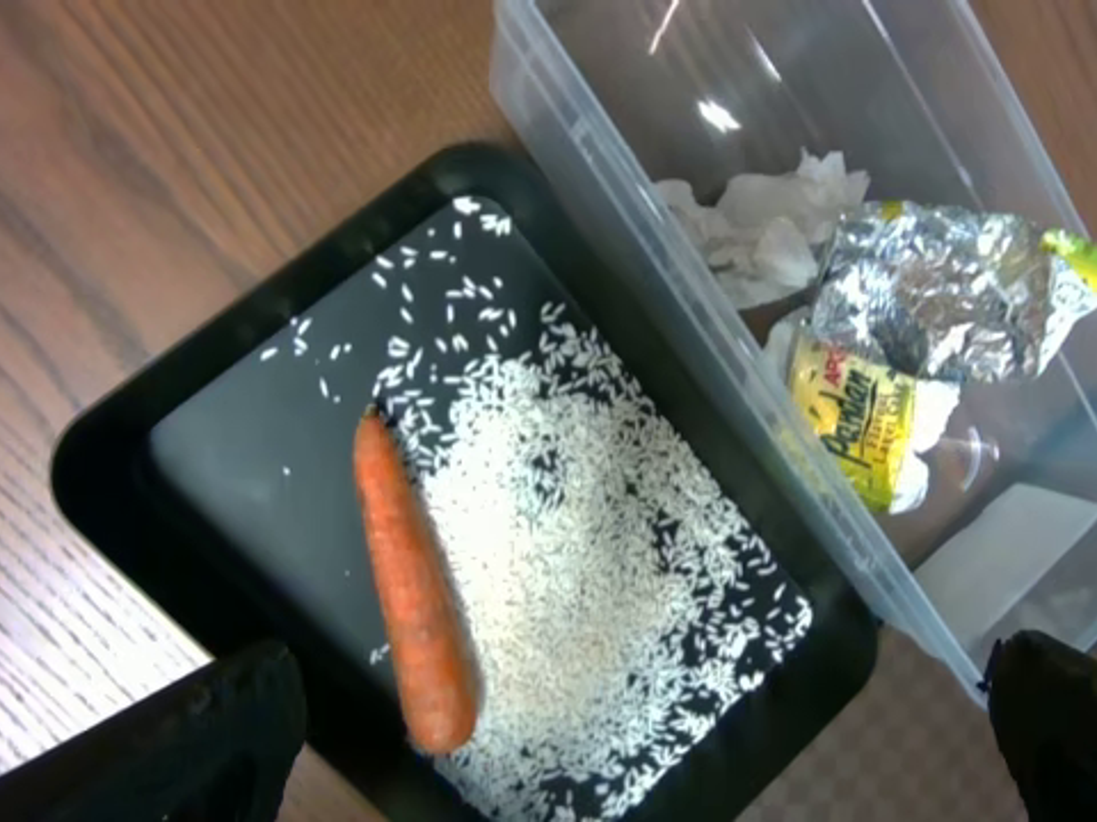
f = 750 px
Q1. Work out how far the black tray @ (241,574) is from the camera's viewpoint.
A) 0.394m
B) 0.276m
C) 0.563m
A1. B

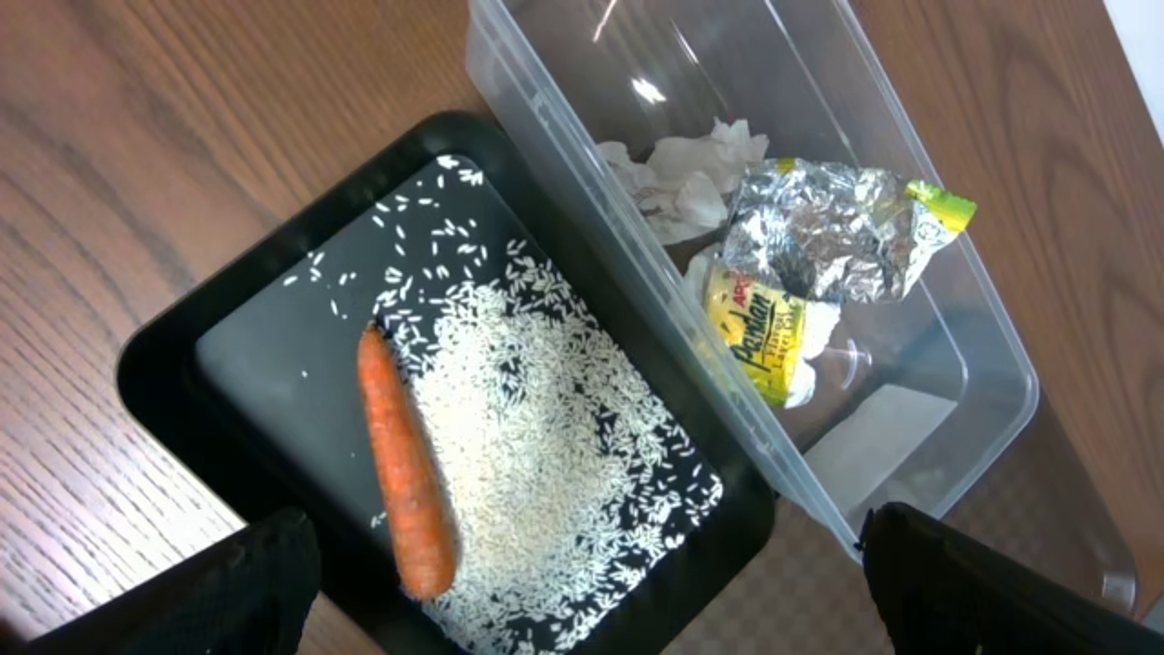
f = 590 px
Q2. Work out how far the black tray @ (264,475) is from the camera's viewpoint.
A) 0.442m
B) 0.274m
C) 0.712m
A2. B

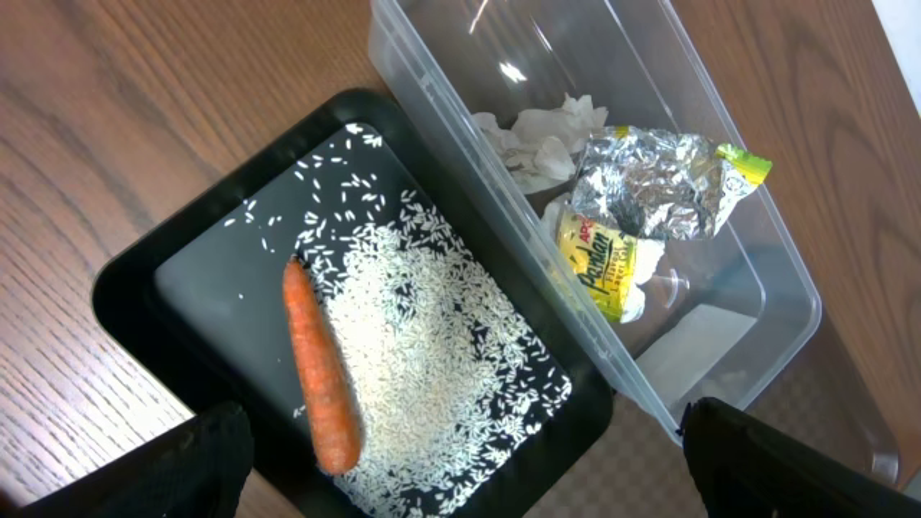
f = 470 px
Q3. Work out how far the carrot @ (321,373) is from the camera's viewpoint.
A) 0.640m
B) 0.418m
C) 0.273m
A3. C

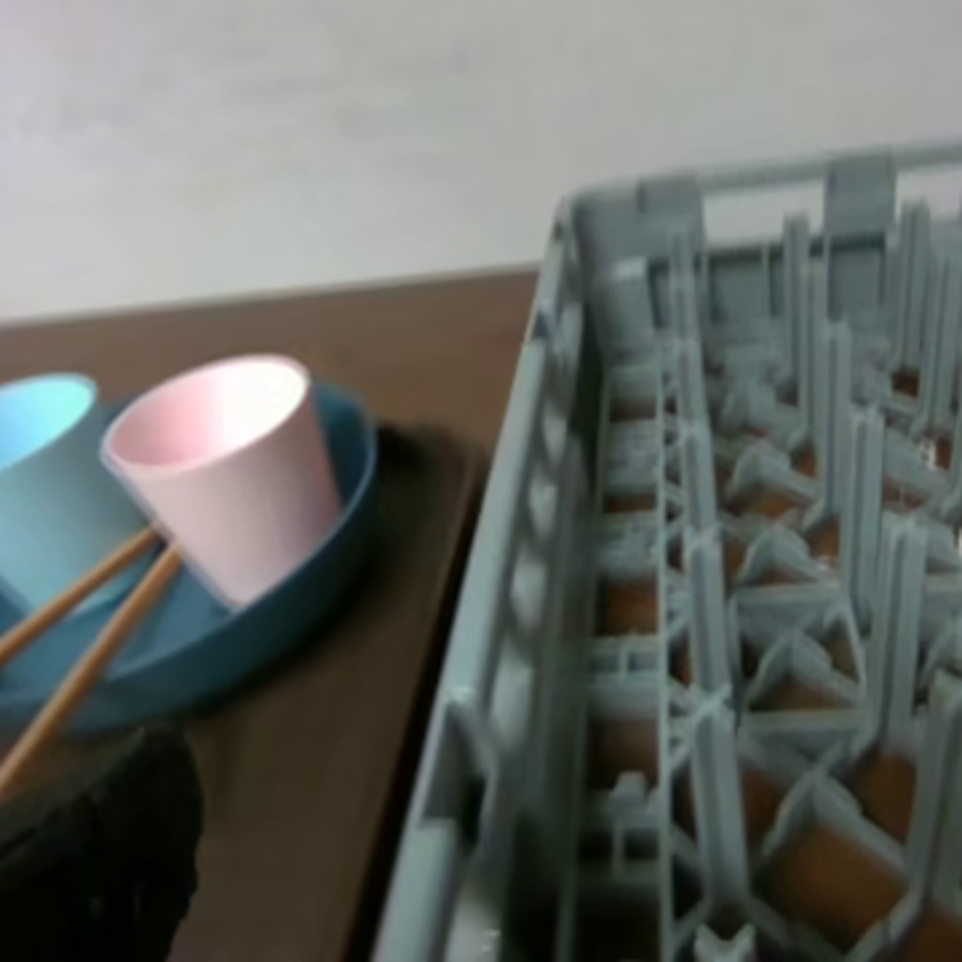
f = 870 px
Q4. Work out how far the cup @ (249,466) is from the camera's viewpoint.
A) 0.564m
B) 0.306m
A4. B

